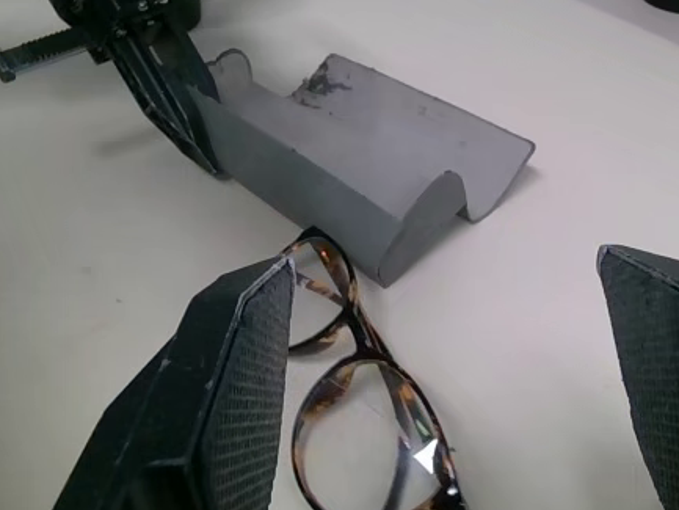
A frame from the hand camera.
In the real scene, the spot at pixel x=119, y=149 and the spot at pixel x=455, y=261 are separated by 0.18 m, point to point.
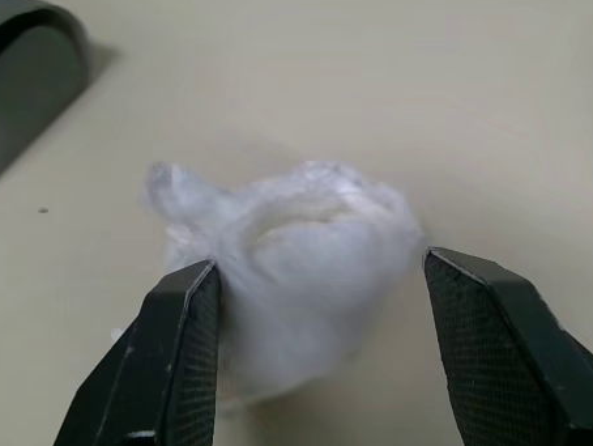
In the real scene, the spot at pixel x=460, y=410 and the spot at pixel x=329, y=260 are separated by 0.03 m, point to point.
